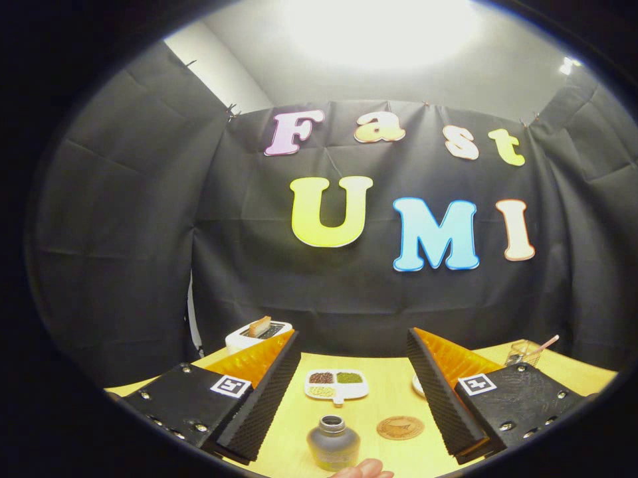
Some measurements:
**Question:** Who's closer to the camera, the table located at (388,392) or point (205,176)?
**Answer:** The table located at (388,392).

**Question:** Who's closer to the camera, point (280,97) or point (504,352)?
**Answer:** Point (504,352).

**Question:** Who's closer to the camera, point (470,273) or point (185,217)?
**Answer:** Point (470,273).

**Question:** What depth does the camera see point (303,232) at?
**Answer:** About 81.2 centimeters.

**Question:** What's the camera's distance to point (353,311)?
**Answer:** About 72.2 centimeters.

